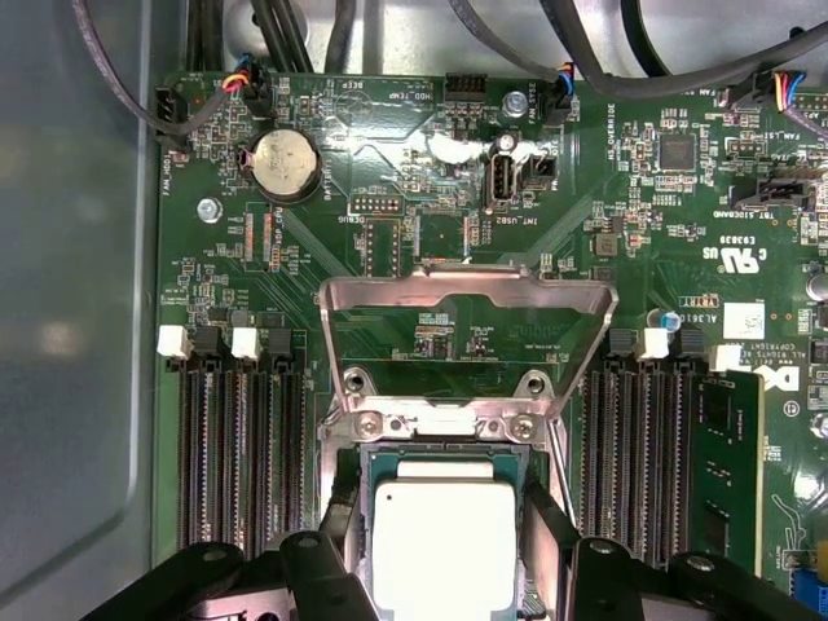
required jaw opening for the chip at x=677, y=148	0.011 metres
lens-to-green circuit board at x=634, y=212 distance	0.160 metres
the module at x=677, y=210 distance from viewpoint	0.160 metres
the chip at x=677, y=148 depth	0.160 metres
